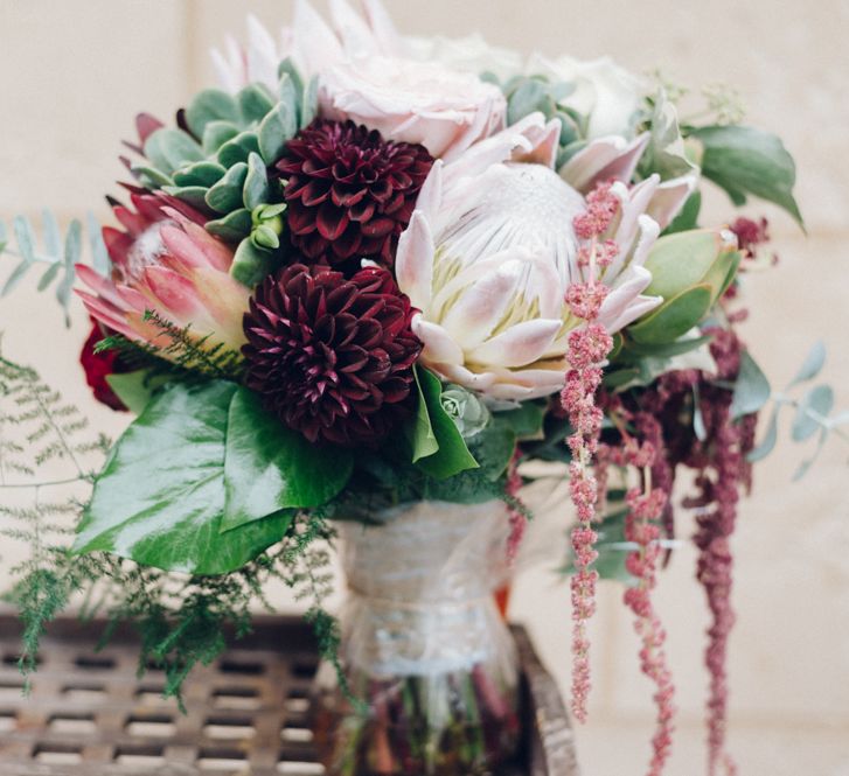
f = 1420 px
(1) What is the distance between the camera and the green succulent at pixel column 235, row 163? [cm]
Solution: 79.3
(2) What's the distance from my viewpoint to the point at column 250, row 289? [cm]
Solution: 78.1
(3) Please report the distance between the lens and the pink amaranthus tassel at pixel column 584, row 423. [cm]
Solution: 72.6
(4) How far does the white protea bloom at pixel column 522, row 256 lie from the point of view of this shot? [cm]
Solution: 73.7
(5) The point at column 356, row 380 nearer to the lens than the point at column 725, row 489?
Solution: Yes.
